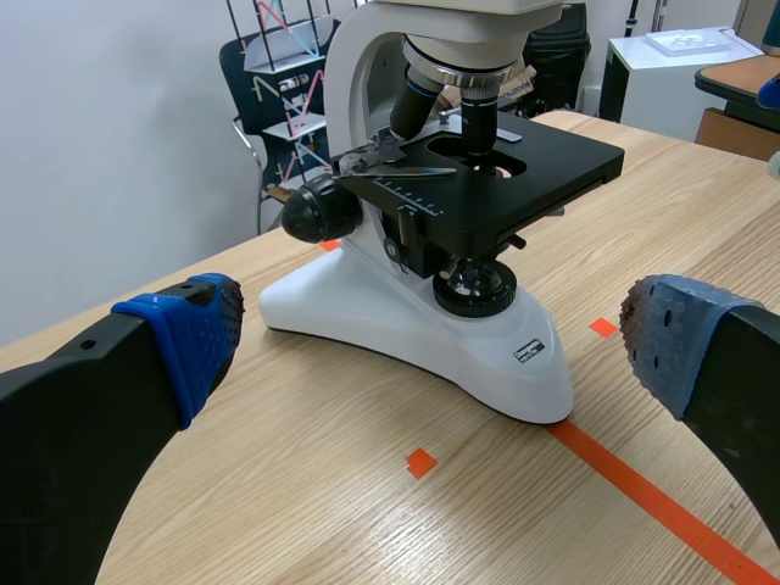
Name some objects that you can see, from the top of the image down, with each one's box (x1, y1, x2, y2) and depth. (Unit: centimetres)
- white microscope: [260, 0, 623, 424]; 28.6 cm
- dark chair: [219, 33, 277, 234]; 133.4 cm
- brown wooden desk: [99, 113, 780, 585]; 36.2 cm
- orange tape: [590, 318, 618, 338]; 43.7 cm
- orange tape: [548, 420, 780, 585]; 28.0 cm
- orange tape: [407, 448, 438, 479]; 35.2 cm

